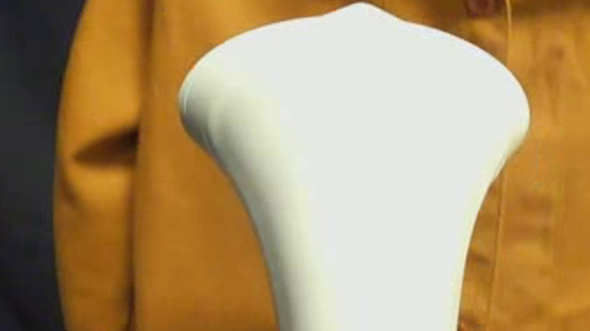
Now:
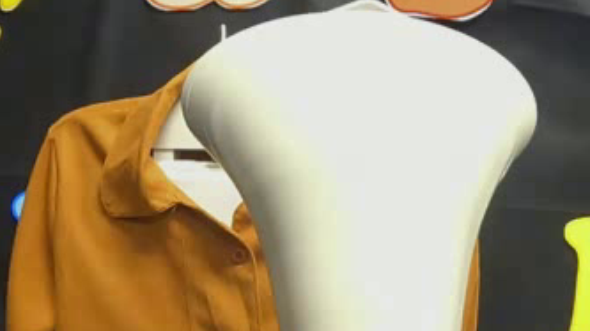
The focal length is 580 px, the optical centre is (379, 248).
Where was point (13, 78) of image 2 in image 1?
out of view
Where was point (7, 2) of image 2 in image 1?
out of view
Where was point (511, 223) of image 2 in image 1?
out of view
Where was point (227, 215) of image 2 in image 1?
out of view
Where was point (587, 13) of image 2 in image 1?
out of view
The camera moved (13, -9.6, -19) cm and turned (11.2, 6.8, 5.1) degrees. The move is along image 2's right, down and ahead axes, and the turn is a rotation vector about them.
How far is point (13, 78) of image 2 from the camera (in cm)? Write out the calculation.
Match in image 1: out of view, so can't triangulate
Estimated depth: about 82.8 cm
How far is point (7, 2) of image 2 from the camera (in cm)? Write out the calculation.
Match in image 1: out of view, so can't triangulate
Estimated depth: about 81.5 cm
